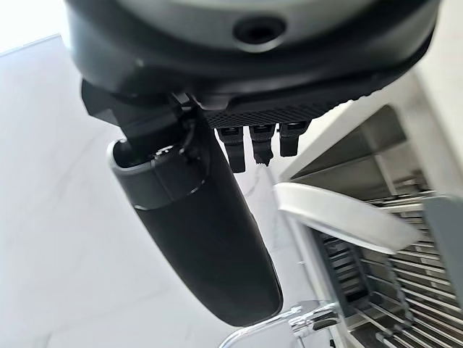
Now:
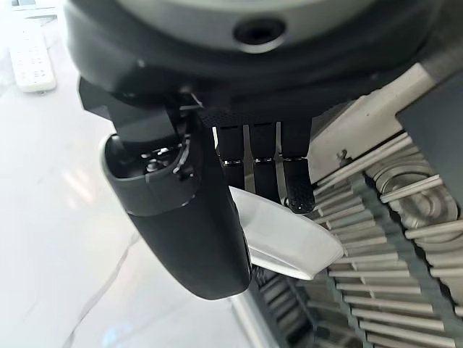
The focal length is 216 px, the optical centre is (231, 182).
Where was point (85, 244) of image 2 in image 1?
hidden
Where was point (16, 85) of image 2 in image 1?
hidden
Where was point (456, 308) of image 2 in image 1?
out of view
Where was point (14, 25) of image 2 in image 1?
hidden
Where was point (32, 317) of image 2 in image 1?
hidden
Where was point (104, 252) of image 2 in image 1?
hidden
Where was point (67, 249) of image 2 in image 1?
hidden
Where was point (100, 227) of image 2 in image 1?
hidden
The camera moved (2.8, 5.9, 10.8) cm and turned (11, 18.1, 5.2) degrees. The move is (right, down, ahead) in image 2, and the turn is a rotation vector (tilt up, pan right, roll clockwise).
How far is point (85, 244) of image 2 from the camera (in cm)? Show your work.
Same point in image 1: hidden, so can't triangulate
Estimated depth ~ 38.6 cm
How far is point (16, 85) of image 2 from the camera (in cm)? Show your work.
Same point in image 1: hidden, so can't triangulate
Estimated depth ~ 45.3 cm
